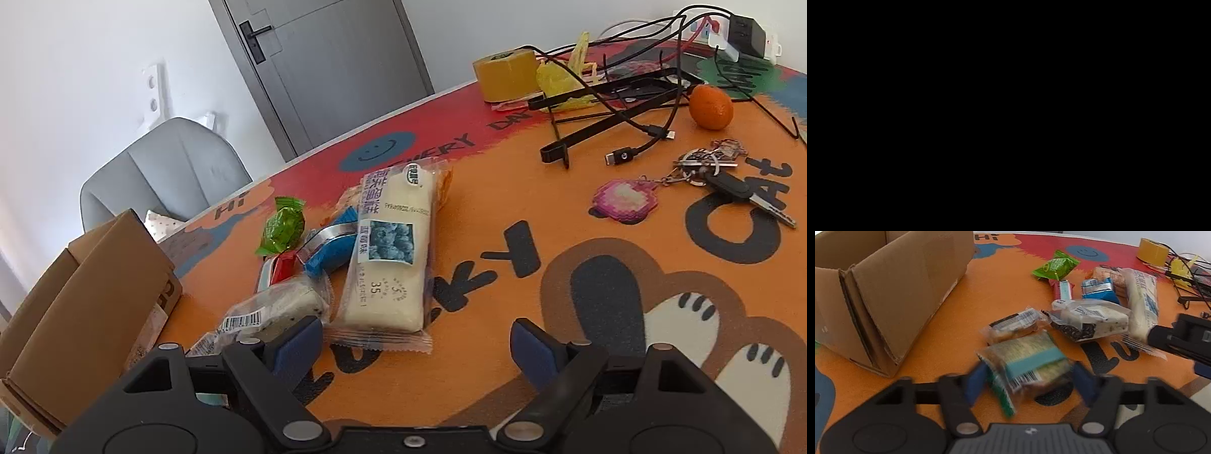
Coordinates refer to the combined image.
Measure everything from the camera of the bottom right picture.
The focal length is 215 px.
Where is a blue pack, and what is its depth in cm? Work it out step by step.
Position in the image: (1099, 289)
Edges: (1081, 285), (1114, 290)
Apparent span = sqrt((1114 - 1081)**2 + (290 - 285)**2) = 33 px
Real span ~ 4.0 cm
Depth = focal length * real span / apparent span = 215 * 4.0 / 33 = 26.1 cm
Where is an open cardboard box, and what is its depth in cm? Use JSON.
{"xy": [889, 283], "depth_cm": 11.5}
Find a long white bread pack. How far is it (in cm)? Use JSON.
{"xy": [1142, 301], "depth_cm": 20.5}
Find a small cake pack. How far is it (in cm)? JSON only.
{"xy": [1013, 325], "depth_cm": 18.0}
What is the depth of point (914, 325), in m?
0.15
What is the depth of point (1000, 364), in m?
0.13
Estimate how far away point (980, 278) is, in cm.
27.5
